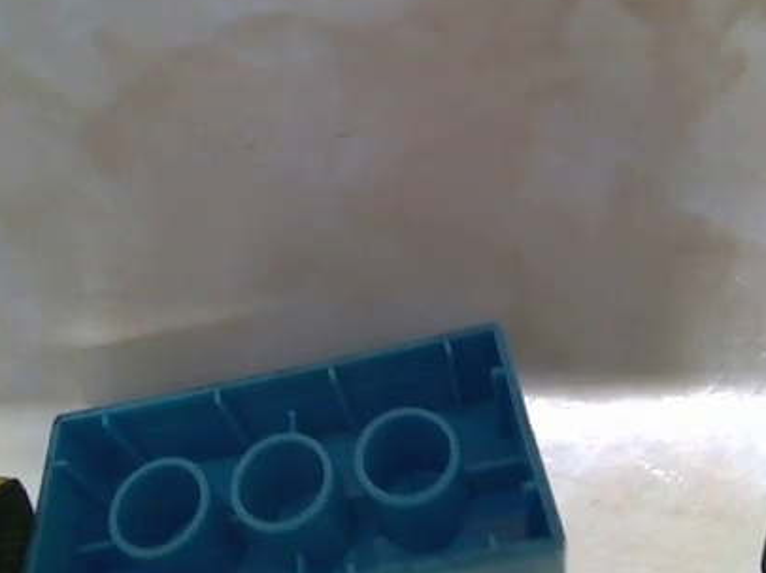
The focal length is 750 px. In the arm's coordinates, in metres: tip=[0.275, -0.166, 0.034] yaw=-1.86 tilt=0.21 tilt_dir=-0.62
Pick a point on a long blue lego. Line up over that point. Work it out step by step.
Long blue lego: at (359, 498)
Going straight down, the gripper lands at: (397, 520)
Error right in the image ≈ -0.005 m
Error up in the image ≈ 0.002 m
Image right, in the arm's axes = (cos(yaw), sin(yaw)) = (cos(-1.86), sin(-1.86)) = (-0.285, -0.958)
Image up, in the arm's axes = (-sin(yaw), cos(yaw)) = (0.958, -0.285)
Move = error right * image right + error up * image up = -0.005 * (-0.285, -0.958) + 0.002 * (0.958, -0.285) = (0.003, 0.004) m
New position = tip + move = (0.275, -0.166) + (0.003, 0.004) = (0.278, -0.162) m
Distance to move = sqrt(0.003^2 + 0.004^2) = 0.005 m
Lined up before moving (within 0.02 m)? 0.005 < 0.02, so yes
